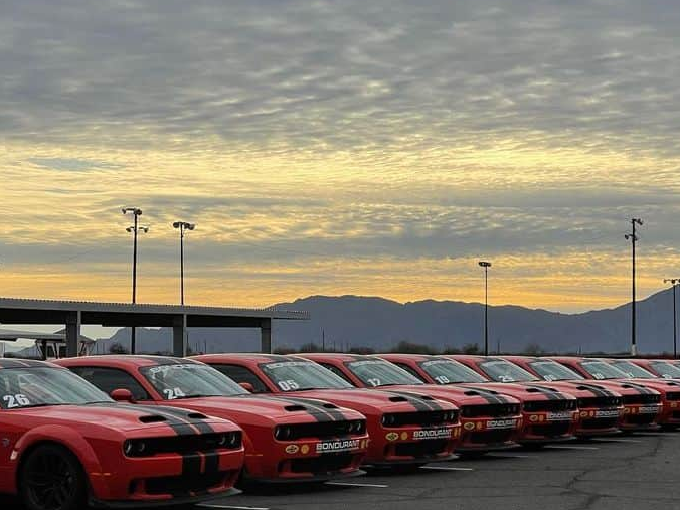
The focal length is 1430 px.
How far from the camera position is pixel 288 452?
13.3 metres

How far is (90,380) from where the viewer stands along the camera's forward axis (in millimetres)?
14495

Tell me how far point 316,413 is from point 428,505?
1.74 meters

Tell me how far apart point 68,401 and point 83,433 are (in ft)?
4.05

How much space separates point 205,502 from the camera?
41.6 feet

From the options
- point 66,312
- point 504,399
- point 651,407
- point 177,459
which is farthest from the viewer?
point 66,312

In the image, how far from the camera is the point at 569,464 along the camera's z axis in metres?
17.4

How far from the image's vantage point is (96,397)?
12.9 metres

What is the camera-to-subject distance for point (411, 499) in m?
13.1

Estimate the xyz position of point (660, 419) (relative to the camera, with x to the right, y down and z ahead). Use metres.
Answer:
(5.54, 2.85, 24.58)

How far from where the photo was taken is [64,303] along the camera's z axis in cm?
5584

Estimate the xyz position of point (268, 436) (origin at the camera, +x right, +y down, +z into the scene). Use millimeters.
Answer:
(-674, 1697, 13326)

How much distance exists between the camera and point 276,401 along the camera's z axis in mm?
14204

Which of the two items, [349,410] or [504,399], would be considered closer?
[349,410]

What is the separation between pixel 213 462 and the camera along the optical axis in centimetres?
1174

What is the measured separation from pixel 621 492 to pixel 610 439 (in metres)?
9.32

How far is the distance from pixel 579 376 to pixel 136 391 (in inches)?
463

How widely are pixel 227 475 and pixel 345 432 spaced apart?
2.26 metres

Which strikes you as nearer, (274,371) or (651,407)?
(274,371)

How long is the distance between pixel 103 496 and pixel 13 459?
3.11 ft

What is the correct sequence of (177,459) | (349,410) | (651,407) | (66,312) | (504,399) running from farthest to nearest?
(66,312) > (651,407) > (504,399) > (349,410) > (177,459)

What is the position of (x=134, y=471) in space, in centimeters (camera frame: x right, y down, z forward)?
(-162, 170, 1116)

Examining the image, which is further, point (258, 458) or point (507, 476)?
point (507, 476)
